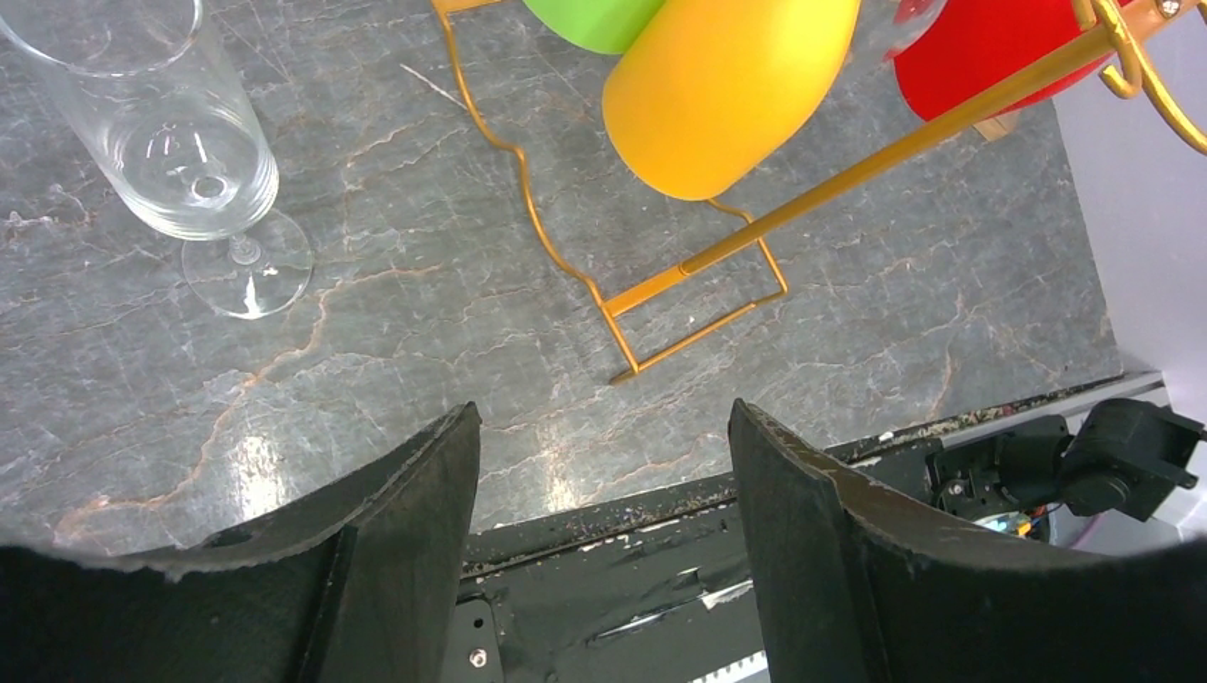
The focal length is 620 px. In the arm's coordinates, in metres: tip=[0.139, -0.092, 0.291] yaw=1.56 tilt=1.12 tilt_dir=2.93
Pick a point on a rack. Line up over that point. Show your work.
Rack: pixel (1116, 27)
Spot straight below the gripper: (448, 450)
Error right in the image ~ 0.138 m
Error up in the image ~ 0.111 m
Image right, in the arm's axes = (cos(yaw), sin(yaw)) = (cos(1.56), sin(1.56)) = (0.011, 1.000)
Image up, in the arm's axes = (-sin(yaw), cos(yaw)) = (-1.000, 0.011)
Move = error right * image right + error up * image up = 0.138 * (0.011, 1.000) + 0.111 * (-1.000, 0.011) = (-0.109, 0.139) m
Target = tip + move = (0.139, -0.092) + (-0.109, 0.139) = (0.030, 0.047) m
Length of the move = sqrt((-0.109)**2 + 0.139**2) = 0.177 m
Already lined up (within 0.02 m)? 0.177 >= 0.02, so no
